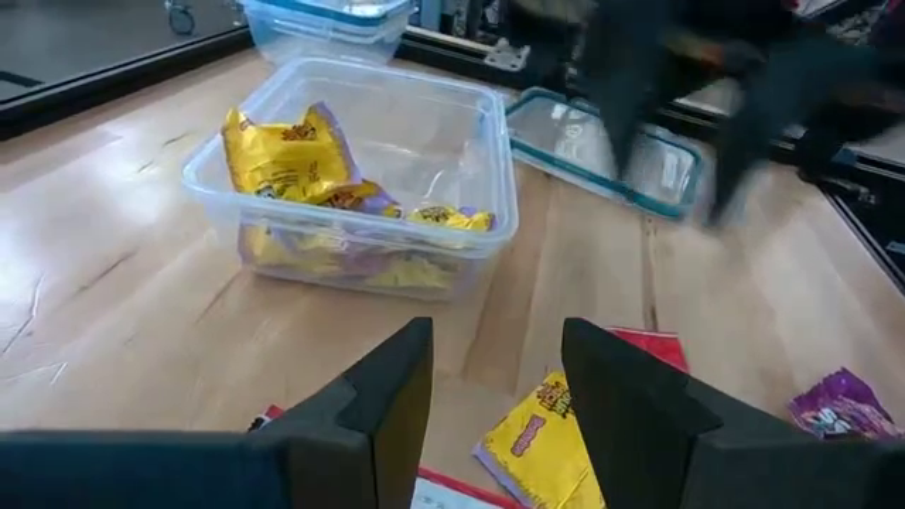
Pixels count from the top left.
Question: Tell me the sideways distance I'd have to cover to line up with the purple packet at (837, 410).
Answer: Right by 0.21 m.

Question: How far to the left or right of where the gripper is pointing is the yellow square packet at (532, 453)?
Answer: Right by 0.03 m.

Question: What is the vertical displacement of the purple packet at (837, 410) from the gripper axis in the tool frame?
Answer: Down by 0.12 m.

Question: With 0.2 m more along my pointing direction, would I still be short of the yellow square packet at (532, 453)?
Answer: Nope.

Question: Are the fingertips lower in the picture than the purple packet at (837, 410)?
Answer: Nope.

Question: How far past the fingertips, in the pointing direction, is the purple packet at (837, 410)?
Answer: 0.12 m.

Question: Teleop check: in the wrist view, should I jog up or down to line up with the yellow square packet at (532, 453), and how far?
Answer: Down by 0.11 m.

